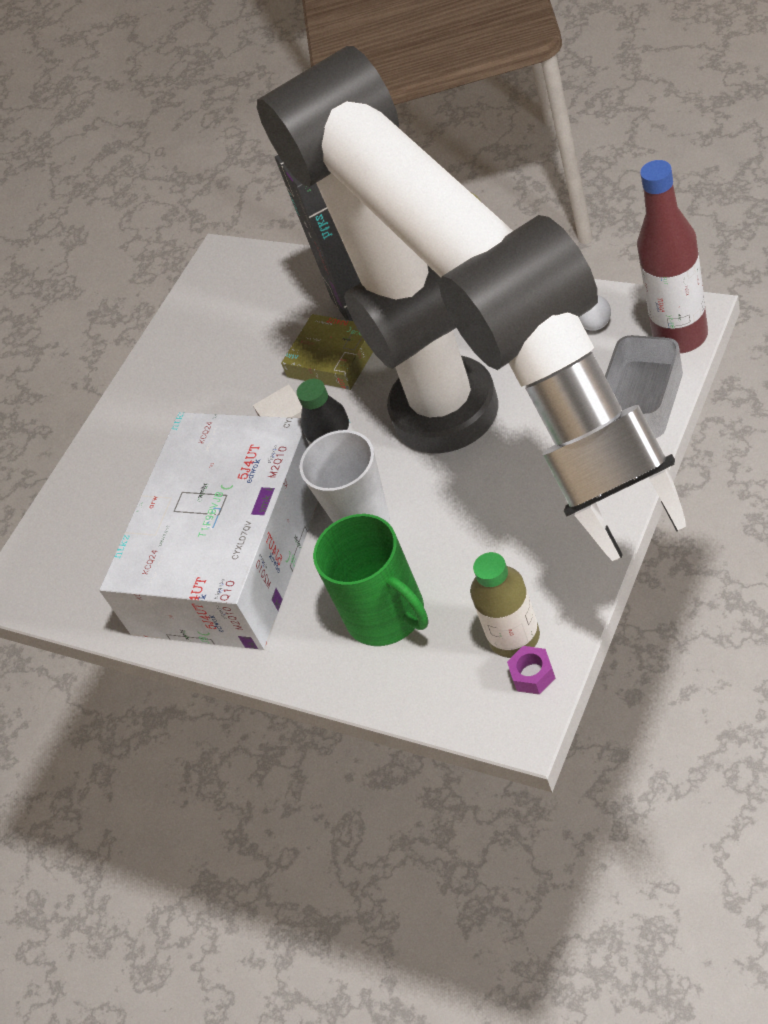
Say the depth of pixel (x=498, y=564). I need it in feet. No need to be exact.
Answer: 4
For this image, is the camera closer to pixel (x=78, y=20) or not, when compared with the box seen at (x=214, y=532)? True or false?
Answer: false
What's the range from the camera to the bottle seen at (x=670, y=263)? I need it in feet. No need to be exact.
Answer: 5
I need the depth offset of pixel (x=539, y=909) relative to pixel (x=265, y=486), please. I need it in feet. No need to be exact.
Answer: 2
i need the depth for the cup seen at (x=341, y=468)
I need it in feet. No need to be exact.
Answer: 5
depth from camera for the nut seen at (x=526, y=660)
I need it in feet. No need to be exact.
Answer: 5
